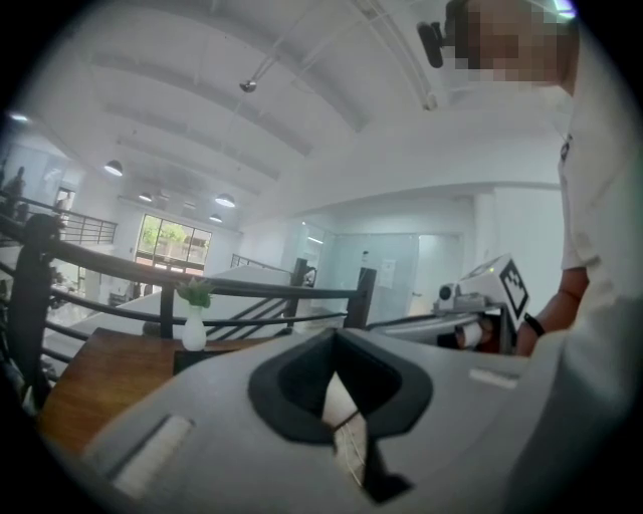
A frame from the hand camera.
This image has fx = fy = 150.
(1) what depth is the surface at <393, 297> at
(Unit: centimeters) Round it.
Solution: 332 centimeters
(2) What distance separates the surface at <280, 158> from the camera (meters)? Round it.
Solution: 3.49 meters
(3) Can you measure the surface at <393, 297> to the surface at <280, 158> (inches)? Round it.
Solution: 177 inches
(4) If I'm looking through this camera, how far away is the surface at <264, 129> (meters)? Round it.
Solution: 2.42 meters
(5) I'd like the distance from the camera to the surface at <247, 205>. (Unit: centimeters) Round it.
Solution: 565 centimeters
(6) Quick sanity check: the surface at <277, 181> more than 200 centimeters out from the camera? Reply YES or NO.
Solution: YES
